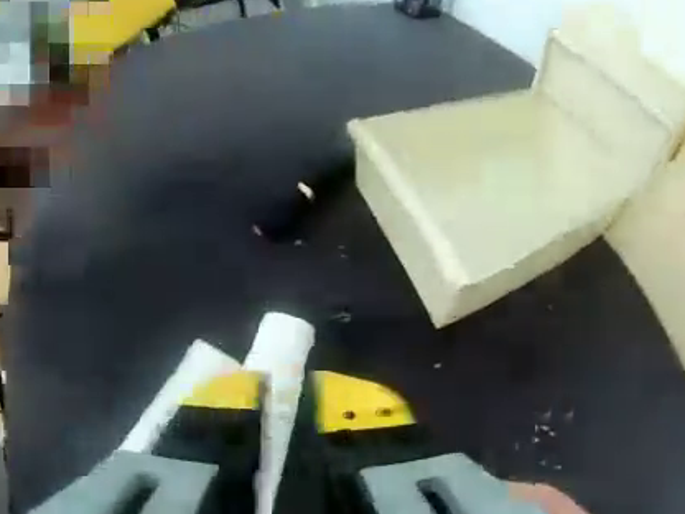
What's the range from the camera to point (285, 12) in metres? Roughly is fine. Answer: Roughly 0.50 metres.
Which of point (361, 447) and the open drawer at (496, 188) is the camera farther from? Answer: The open drawer at (496, 188) is further.
Where along the depth axis is point (455, 387), counting from the camera in metres? Roughly is fine. Answer: Roughly 0.18 metres.
From where this photo was taken, how far away is point (63, 190) in metres? Roughly is fine. Answer: Roughly 0.25 metres.
Check which of point (229, 114) and point (470, 297) is farther from the camera. Answer: The farther one is point (229, 114).
Camera distance of point (121, 325) in metres? Roughly is fine. Answer: Point (121, 325) sits about 0.18 metres away.
